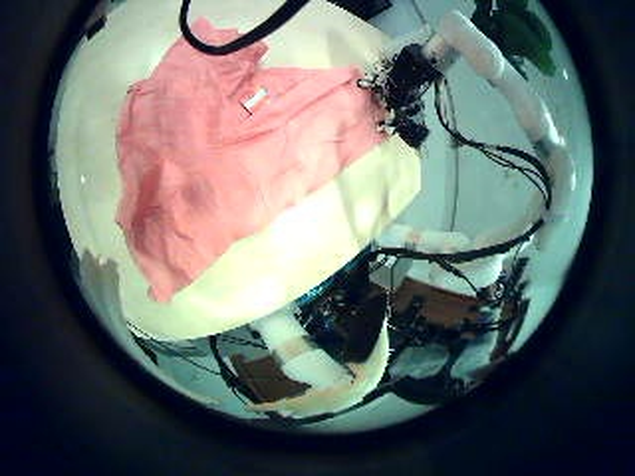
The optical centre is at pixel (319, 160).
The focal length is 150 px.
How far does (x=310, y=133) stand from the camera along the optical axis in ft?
0.852

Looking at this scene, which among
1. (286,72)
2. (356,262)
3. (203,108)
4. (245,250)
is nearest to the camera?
(203,108)

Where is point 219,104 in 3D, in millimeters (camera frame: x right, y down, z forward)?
(-129, -73, 163)

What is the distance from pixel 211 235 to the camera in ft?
0.478

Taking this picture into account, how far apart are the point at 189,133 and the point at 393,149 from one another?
0.540 m

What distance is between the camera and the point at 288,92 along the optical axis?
23.6 centimetres

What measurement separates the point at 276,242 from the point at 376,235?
32.5 centimetres

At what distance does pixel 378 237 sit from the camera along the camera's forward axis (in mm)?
476

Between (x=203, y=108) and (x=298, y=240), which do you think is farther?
(x=298, y=240)

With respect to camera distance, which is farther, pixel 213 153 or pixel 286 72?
pixel 286 72

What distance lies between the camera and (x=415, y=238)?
0.380 meters

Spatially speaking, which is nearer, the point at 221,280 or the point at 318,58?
the point at 221,280

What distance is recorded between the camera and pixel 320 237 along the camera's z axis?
0.985 feet

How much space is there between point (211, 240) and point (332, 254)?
0.269 meters

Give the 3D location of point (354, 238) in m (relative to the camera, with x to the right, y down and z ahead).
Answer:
(0.091, 0.207, 0.364)

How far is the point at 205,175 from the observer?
153 millimetres

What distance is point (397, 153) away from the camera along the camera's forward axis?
0.509 metres

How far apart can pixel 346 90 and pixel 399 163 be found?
1.139 feet

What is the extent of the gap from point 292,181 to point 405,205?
0.552m

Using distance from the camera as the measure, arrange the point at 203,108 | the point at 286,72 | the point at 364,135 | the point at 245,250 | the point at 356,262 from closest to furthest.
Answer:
1. the point at 203,108
2. the point at 245,250
3. the point at 286,72
4. the point at 364,135
5. the point at 356,262

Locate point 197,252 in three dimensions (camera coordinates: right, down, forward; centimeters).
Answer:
(-15.2, 11.4, 13.2)

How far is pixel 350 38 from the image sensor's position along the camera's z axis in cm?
37.3

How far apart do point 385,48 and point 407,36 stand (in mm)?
106
